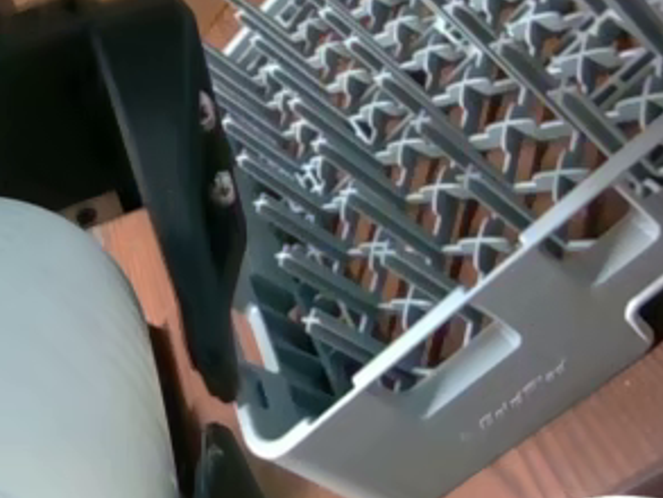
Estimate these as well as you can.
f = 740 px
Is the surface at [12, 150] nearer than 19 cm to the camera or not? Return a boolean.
True
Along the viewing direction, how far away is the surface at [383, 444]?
~36.7 cm
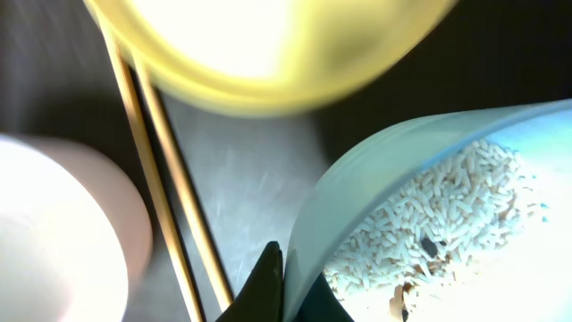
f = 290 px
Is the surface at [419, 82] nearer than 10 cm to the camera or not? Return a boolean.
False
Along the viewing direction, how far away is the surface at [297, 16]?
~13.5 cm
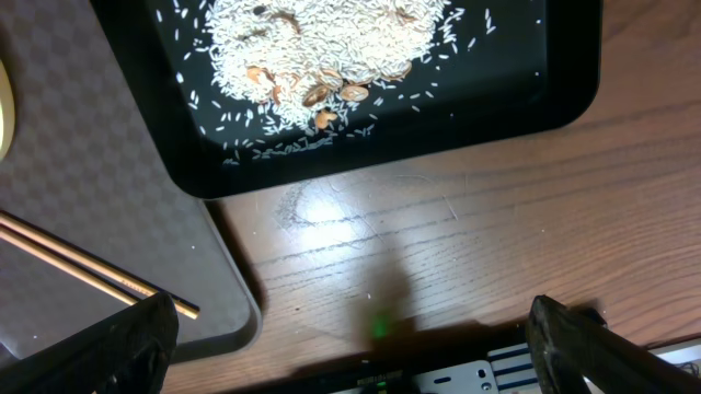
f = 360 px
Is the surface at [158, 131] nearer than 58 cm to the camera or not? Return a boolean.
True
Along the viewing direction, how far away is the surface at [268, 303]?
~33.1 cm
